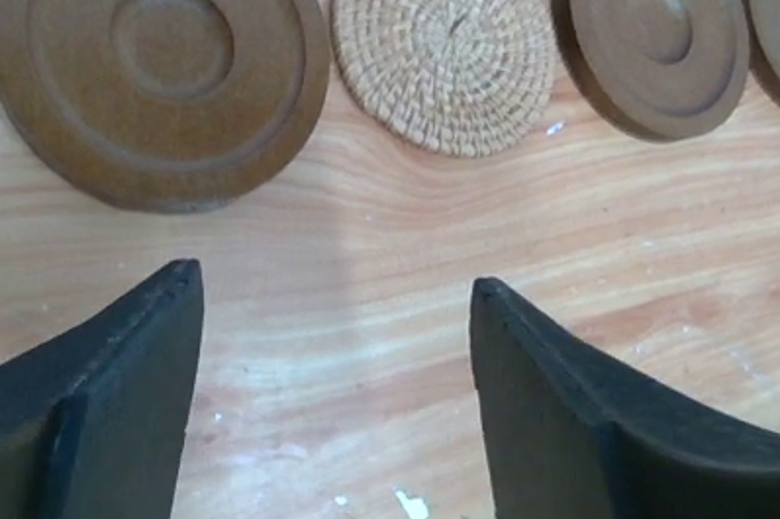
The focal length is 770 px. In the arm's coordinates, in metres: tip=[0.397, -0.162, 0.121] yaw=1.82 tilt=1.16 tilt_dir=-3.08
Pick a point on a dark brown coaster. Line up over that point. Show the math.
Dark brown coaster: pixel (161, 44)
Going straight down, the gripper lands at: (205, 325)
Offset right in the picture ≈ -0.023 m
Offset up in the picture ≈ 0.087 m
Picture right, in the arm's axes = (cos(yaw), sin(yaw)) = (cos(1.82), sin(1.82)) = (-0.247, 0.969)
Picture up, in the arm's axes = (-sin(yaw), cos(yaw)) = (-0.969, -0.247)
Move = offset right * picture right + offset up * picture up = -0.023 * (-0.247, 0.969) + 0.087 * (-0.969, -0.247) = (-0.079, -0.044) m
Goal = tip + move = (0.397, -0.162) + (-0.079, -0.044) = (0.318, -0.206) m
Length of the move = sqrt((-0.079)^2 + (-0.044)^2) = 0.090 m
Lined up before moving (within 0.02 m)? 0.090 >= 0.02, so no
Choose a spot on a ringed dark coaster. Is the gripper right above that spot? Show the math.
Ringed dark coaster: pixel (653, 38)
Going straight down, the gripper lands at: (205, 325)
Offset right in the picture ≈ 0.190 m
Offset up in the picture ≈ 0.136 m
Picture right, in the arm's axes = (cos(yaw), sin(yaw)) = (cos(1.82), sin(1.82)) = (-0.247, 0.969)
Picture up, in the arm's axes = (-sin(yaw), cos(yaw)) = (-0.969, -0.247)
Move = offset right * picture right + offset up * picture up = 0.190 * (-0.247, 0.969) + 0.136 * (-0.969, -0.247) = (-0.179, 0.151) m
Goal = tip + move = (0.397, -0.162) + (-0.179, 0.151) = (0.218, -0.011) m
Length of the move = sqrt((-0.179)^2 + 0.151^2) = 0.234 m
Lined up (within 0.02 m)? 0.234 >= 0.02, so no
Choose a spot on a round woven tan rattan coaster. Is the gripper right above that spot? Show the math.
Round woven tan rattan coaster: pixel (445, 40)
Going straight down, the gripper lands at: (205, 325)
Offset right in the picture ≈ 0.083 m
Offset up in the picture ≈ 0.112 m
Picture right, in the arm's axes = (cos(yaw), sin(yaw)) = (cos(1.82), sin(1.82)) = (-0.247, 0.969)
Picture up, in the arm's axes = (-sin(yaw), cos(yaw)) = (-0.969, -0.247)
Move = offset right * picture right + offset up * picture up = 0.083 * (-0.247, 0.969) + 0.112 * (-0.969, -0.247) = (-0.129, 0.053) m
Goal = tip + move = (0.397, -0.162) + (-0.129, 0.053) = (0.268, -0.109) m
Length of the move = sqrt((-0.129)^2 + 0.053^2) = 0.139 m
Lined up (within 0.02 m)? 0.139 >= 0.02, so no
